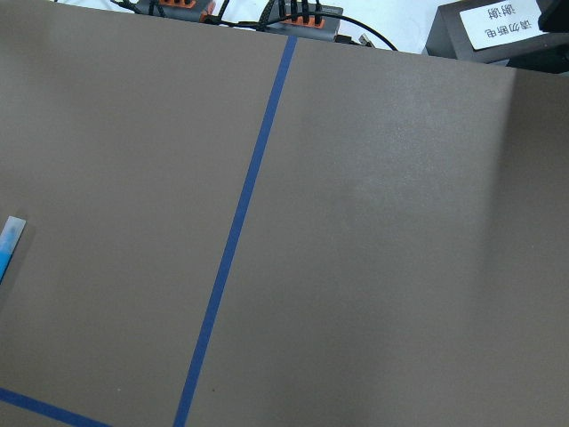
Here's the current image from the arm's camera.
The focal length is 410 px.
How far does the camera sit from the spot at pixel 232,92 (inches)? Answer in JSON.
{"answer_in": 16.3}
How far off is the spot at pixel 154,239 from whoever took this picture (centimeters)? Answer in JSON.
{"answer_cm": 38.8}
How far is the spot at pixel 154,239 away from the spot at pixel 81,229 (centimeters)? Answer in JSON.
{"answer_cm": 7.6}
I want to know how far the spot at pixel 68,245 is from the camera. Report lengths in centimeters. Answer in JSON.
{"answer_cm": 39.6}
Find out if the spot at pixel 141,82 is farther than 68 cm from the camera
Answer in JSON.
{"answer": false}
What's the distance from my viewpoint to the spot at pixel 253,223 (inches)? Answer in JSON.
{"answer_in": 15.0}
